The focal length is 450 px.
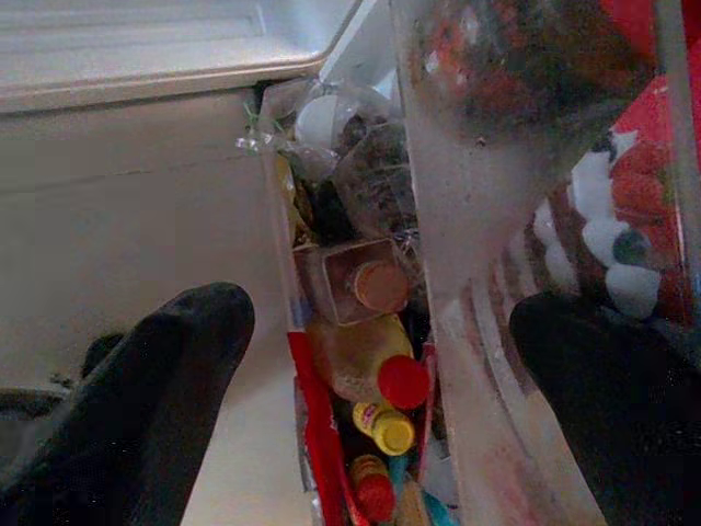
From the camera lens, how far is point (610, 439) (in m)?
0.07

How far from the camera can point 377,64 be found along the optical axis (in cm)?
40.5

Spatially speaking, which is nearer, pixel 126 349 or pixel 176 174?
pixel 126 349

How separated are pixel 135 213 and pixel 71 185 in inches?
2.95

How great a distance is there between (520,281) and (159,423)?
90 mm

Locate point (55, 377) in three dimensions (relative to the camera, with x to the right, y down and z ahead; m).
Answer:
(-0.359, 0.146, 0.538)

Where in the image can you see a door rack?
[460, 273]

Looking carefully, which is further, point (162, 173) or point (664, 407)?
point (162, 173)

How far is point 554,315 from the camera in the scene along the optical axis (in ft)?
0.27

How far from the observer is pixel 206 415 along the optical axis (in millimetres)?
78

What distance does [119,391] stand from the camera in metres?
0.06

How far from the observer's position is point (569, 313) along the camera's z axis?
8.0cm

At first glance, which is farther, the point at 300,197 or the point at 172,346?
the point at 300,197

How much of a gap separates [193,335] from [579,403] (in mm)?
67

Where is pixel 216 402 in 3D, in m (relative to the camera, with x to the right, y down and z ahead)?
(-0.026, 0.028, 0.084)

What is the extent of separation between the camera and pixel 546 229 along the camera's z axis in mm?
103

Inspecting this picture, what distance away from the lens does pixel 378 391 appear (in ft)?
1.18

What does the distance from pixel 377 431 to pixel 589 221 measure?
0.30 metres
